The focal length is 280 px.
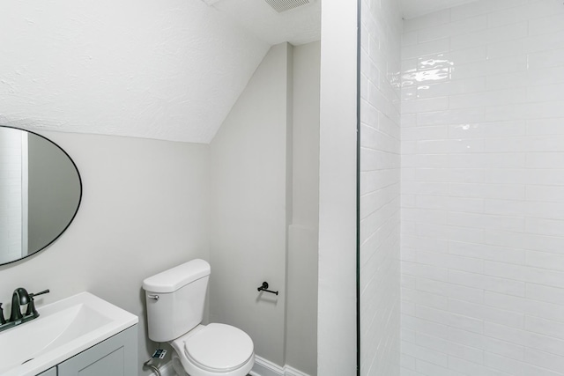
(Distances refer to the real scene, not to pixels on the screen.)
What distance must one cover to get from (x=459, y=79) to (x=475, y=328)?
1303mm

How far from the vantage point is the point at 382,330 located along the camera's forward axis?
3.93 feet

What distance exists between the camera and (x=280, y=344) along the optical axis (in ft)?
6.13

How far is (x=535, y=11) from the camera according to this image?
1277 mm

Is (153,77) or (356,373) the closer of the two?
(356,373)

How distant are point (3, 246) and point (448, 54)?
2293 mm

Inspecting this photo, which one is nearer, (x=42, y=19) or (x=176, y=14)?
(x=42, y=19)

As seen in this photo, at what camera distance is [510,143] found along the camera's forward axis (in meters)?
1.34

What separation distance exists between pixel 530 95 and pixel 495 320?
1110 mm

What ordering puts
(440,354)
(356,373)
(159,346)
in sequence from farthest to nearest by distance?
(159,346) > (440,354) > (356,373)

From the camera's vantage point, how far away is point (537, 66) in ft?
4.19

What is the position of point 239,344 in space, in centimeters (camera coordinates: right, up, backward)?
(-25, -92, -162)

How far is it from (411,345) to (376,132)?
132cm

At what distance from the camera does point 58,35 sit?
107cm

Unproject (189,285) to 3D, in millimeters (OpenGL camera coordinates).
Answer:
(-586, -622, -1755)

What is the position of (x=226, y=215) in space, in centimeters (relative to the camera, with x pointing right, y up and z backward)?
(-42, -21, -210)

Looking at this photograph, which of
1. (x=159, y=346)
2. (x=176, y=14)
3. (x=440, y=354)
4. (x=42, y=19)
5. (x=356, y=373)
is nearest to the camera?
(x=356, y=373)

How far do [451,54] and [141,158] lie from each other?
184 cm

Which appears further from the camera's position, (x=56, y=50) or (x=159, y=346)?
(x=159, y=346)

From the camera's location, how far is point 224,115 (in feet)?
6.72

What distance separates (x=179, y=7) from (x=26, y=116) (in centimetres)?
82

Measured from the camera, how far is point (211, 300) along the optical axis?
2.21 metres

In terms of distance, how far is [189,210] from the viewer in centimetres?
201
